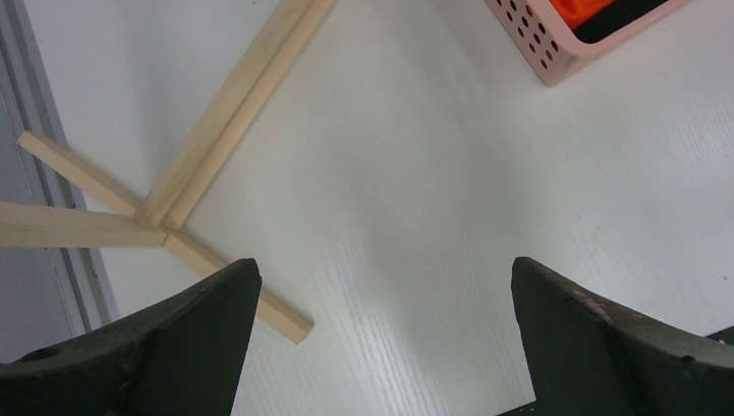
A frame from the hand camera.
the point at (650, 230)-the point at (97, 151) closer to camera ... the point at (650, 230)
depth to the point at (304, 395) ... 33.1 centimeters
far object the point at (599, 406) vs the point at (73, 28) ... the point at (73, 28)
